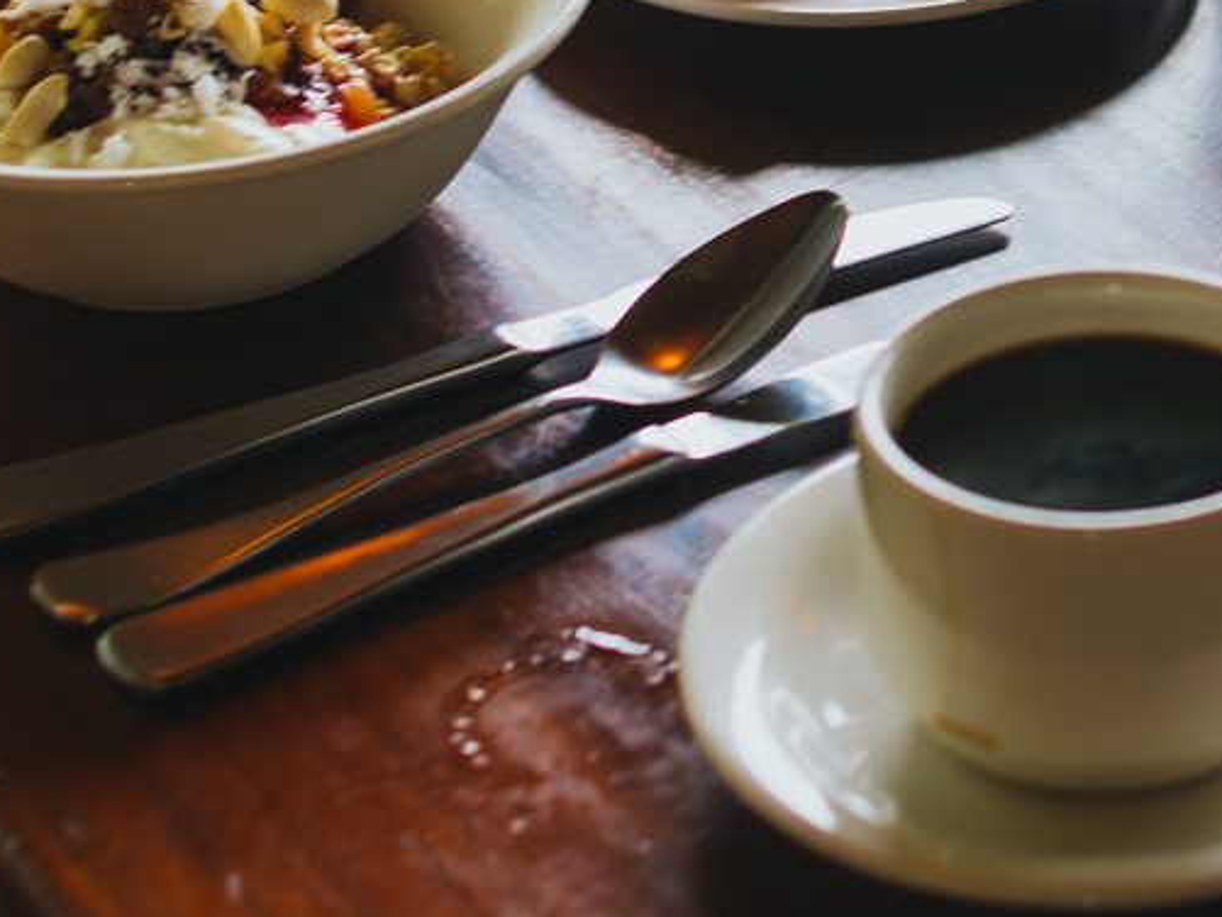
the white saucer near x=1098, y=847 / the silver knife near x=613, y=481 distance	14.9 cm
camera depth of the white saucer near x=1098, y=847	73.4 cm
camera range to the silver spoon near x=628, y=379	86.6 cm
